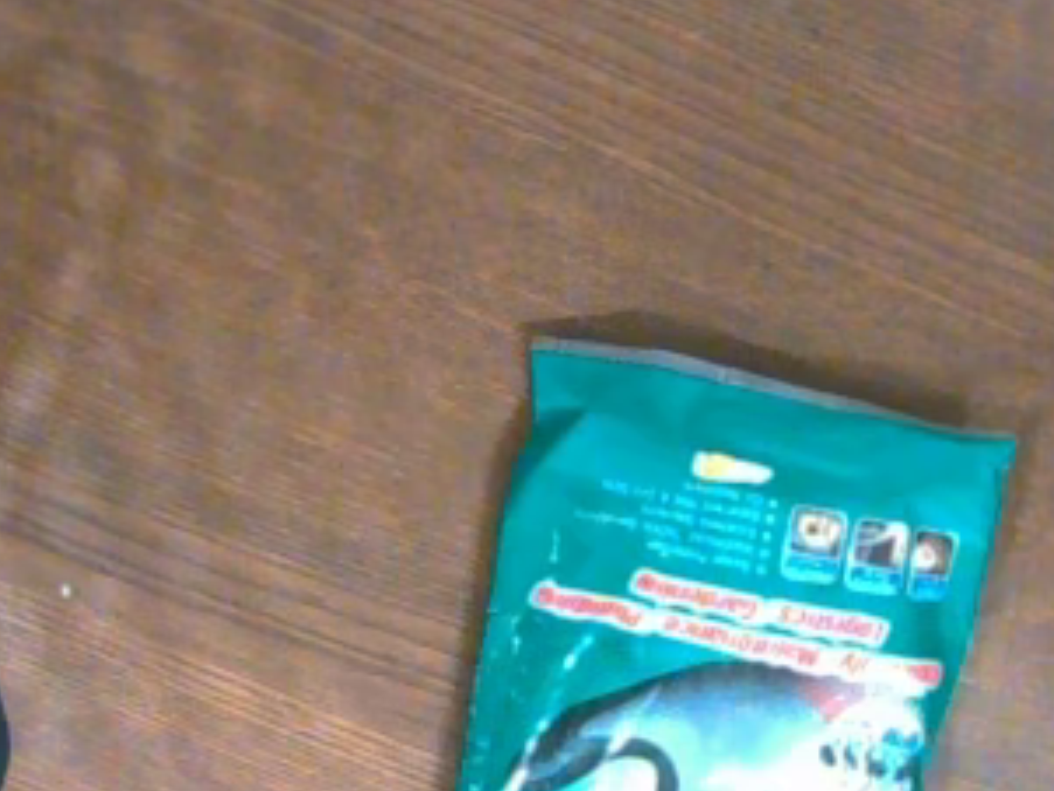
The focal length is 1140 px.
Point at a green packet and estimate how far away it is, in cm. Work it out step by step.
Position in the image: (751, 519)
Edges: (489, 620), (942, 709)
Apparent span = √((942 − 489)² + (709 − 620)²) = 462 px
True span ≈ 12.8 cm
Depth = focal length × true span / apparent span = 1140 × 12.8 / 462 = 31.6 cm
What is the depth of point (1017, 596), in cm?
33.9
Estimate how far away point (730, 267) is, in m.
0.343
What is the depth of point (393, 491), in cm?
33.2
